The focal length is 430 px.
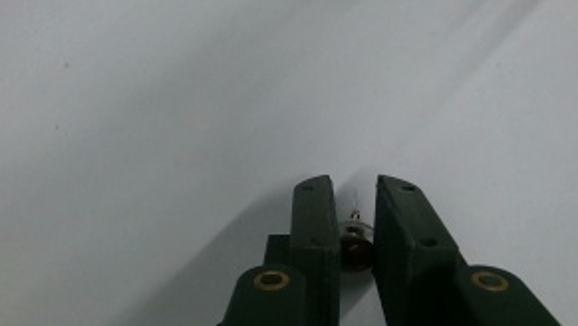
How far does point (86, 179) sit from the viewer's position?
0.404ft

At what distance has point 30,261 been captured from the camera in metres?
0.12

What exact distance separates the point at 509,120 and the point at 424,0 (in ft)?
0.15

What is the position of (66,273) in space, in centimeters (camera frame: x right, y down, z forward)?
(-5.9, 3.0, 11.7)

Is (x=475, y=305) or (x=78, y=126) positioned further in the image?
(x=78, y=126)

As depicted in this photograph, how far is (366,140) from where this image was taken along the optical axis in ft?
0.42

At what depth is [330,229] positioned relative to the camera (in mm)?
81

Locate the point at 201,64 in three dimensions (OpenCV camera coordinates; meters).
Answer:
(-0.026, -0.029, 0.132)

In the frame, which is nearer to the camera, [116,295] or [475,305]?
[475,305]

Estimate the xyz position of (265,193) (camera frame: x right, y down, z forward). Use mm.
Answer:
(-7, 9, 123)

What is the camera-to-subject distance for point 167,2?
5.41 inches

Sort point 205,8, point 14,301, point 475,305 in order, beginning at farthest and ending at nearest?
point 205,8 → point 14,301 → point 475,305

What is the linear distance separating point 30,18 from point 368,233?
0.12 metres

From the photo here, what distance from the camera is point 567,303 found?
0.11 meters

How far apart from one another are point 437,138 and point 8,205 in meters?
0.12

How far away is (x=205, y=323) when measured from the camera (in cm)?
11.4

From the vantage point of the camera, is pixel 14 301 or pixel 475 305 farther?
pixel 14 301

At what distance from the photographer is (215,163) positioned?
12.5 cm

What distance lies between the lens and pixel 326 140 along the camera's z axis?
127mm

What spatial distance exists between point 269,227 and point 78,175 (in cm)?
5.5

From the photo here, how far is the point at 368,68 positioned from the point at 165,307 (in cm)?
9.0

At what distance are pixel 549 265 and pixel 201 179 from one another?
102 mm

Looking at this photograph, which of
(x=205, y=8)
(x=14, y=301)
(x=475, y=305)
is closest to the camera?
(x=475, y=305)
